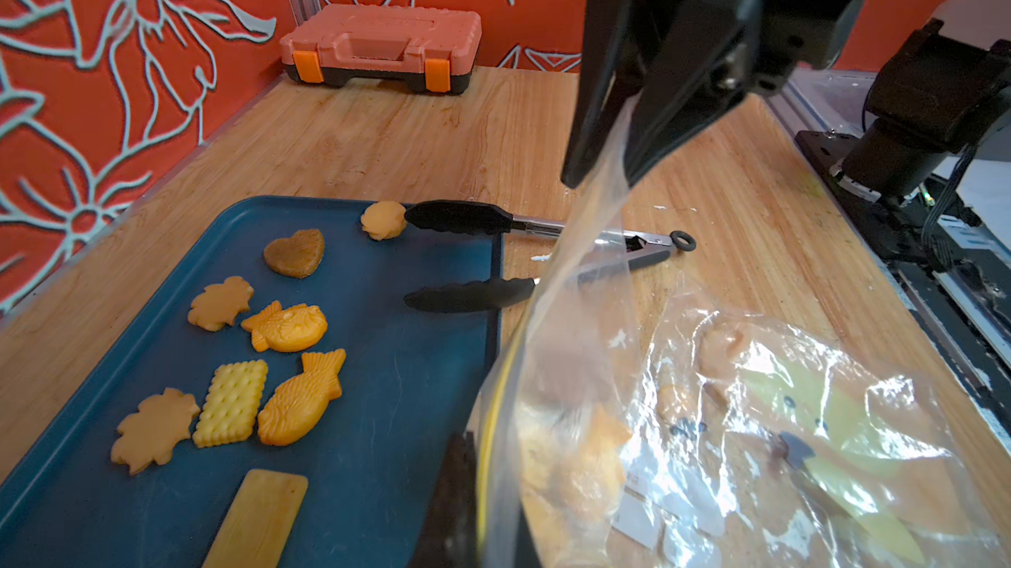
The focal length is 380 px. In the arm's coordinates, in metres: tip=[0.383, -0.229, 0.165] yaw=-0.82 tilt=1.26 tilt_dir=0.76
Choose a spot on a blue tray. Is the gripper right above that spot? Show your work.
Blue tray: at (403, 439)
Spot straight below the gripper: (491, 550)
Offset right in the picture ≈ -0.052 m
Offset up in the picture ≈ 0.051 m
Picture right, in the arm's axes = (cos(yaw), sin(yaw)) = (cos(-0.82), sin(-0.82)) = (0.682, -0.731)
Picture up, in the arm's axes = (-sin(yaw), cos(yaw)) = (0.731, 0.682)
Move = offset right · picture right + offset up · picture up = -0.052 · (0.682, -0.731) + 0.051 · (0.731, 0.682) = (0.002, 0.073) m
New position = tip + move = (0.383, -0.229) + (0.002, 0.073) = (0.385, -0.156) m
Distance to move = √(0.002² + 0.073²) = 0.073 m
Lined up (within 0.02 m)? 0.073 ≥ 0.02, so no
